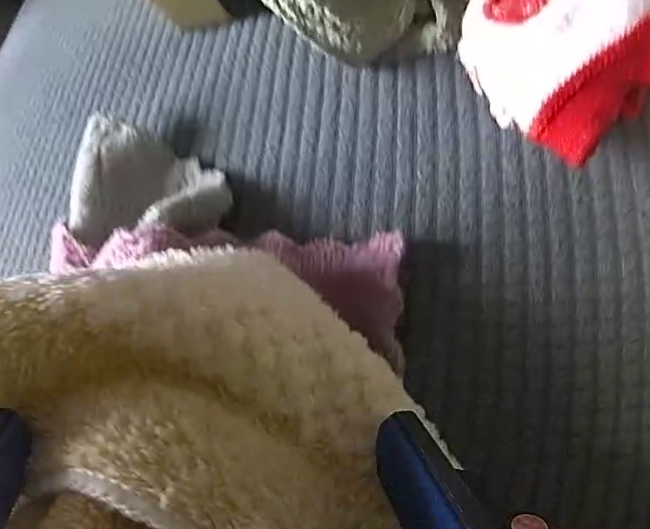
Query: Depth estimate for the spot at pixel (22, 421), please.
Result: 9.1 cm.
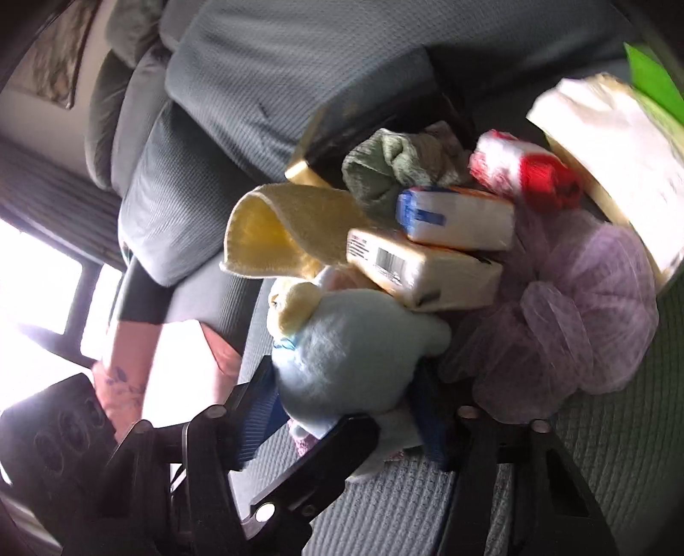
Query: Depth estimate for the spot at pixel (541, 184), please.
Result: 8.5 cm.
